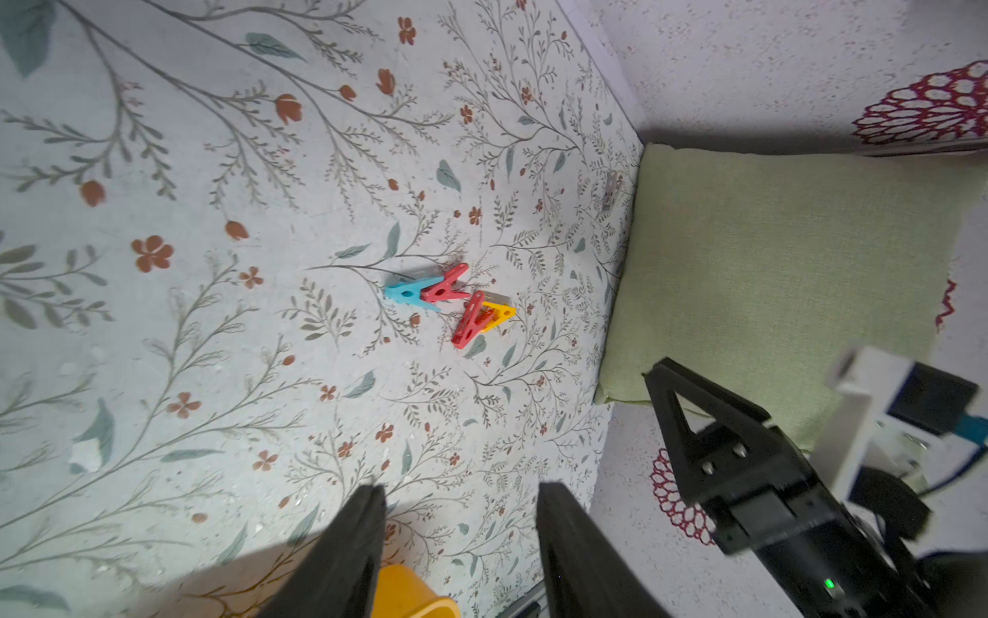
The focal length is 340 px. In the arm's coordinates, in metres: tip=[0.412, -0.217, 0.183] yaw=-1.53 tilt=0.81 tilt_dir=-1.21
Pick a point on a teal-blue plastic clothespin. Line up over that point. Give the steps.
Teal-blue plastic clothespin: at (406, 292)
Going straight down, the gripper lands at: (270, 341)
Offset right in the image ≈ 0.099 m
Offset up in the image ≈ 0.016 m
Image right, in the arm's axes = (cos(yaw), sin(yaw)) = (cos(-1.53), sin(-1.53)) = (0.041, -0.999)
Image up, in the arm's axes = (-sin(yaw), cos(yaw)) = (0.999, 0.041)
Move = offset right * image right + offset up * image up = 0.099 * (0.041, -0.999) + 0.016 * (0.999, 0.041) = (0.020, -0.098) m
New position = tip + move = (0.412, -0.217) + (0.020, -0.098) = (0.432, -0.315) m
Distance to move = sqrt(0.020^2 + (-0.098)^2) = 0.100 m
Lined up already (within 0.02 m)? 0.100 >= 0.02, so no
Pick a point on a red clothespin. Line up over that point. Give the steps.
Red clothespin: at (475, 320)
Going straight down, the gripper lands at: (270, 341)
Offset right in the image ≈ 0.173 m
Offset up in the image ≈ -0.020 m (as if seen from straight overhead; perspective puts the point's pixel above the landing spot)
Image right, in the arm's axes = (cos(yaw), sin(yaw)) = (cos(-1.53), sin(-1.53)) = (0.041, -0.999)
Image up, in the arm's axes = (-sin(yaw), cos(yaw)) = (0.999, 0.041)
Move = offset right * image right + offset up * image up = 0.173 * (0.041, -0.999) + (-0.020) * (0.999, 0.041) = (-0.013, -0.174) m
New position = tip + move = (0.412, -0.217) + (-0.013, -0.174) = (0.399, -0.391) m
Distance to move = sqrt((-0.013)^2 + (-0.174)^2) = 0.174 m
Lined up already (within 0.02 m)? 0.174 >= 0.02, so no
